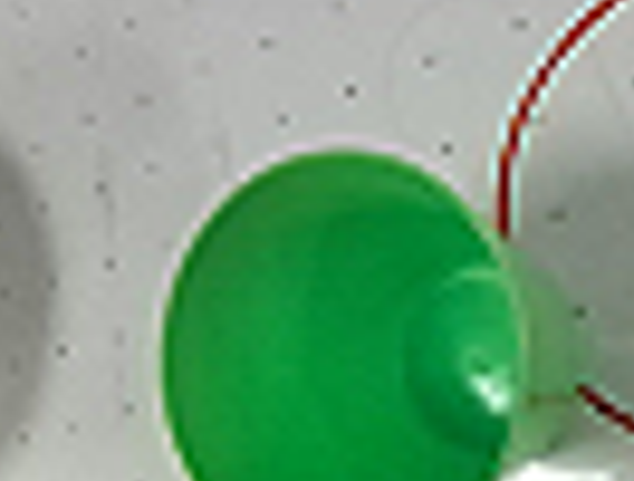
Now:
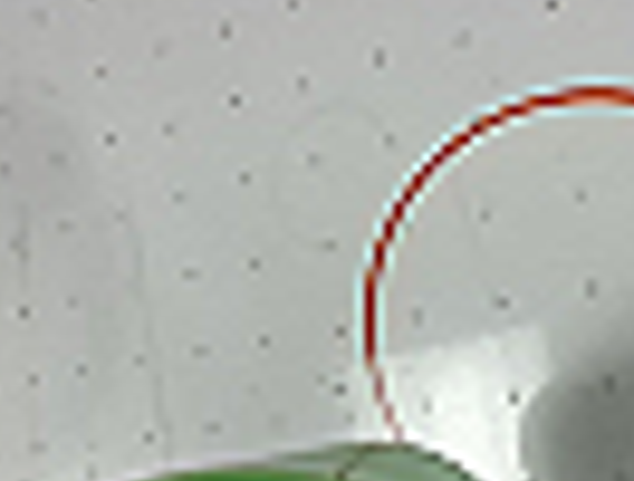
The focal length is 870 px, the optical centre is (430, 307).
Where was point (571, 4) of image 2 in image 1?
out of view
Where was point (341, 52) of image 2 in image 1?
out of view
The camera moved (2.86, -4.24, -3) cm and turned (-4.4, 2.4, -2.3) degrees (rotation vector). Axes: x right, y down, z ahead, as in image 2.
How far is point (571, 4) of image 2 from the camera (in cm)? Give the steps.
Same point in image 1: out of view, so can't triangulate
Estimated depth ≈ 22.9 cm
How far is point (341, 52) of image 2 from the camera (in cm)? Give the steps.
Same point in image 1: out of view, so can't triangulate
Estimated depth ≈ 25.8 cm
